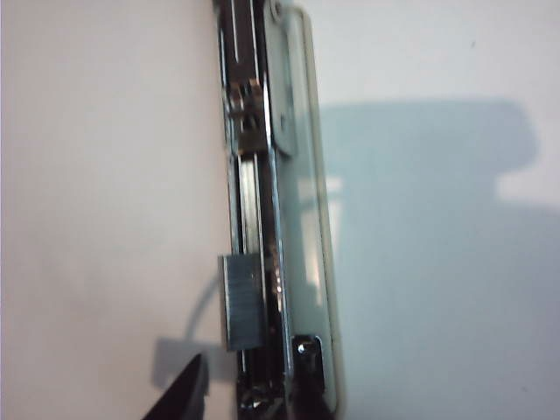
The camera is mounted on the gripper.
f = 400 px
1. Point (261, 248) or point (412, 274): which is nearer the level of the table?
point (412, 274)
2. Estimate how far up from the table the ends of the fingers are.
2.4 inches
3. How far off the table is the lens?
6.0 inches
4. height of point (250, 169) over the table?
1.1 inches
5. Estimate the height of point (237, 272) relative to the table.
1.3 inches
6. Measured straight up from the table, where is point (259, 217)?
1.1 inches
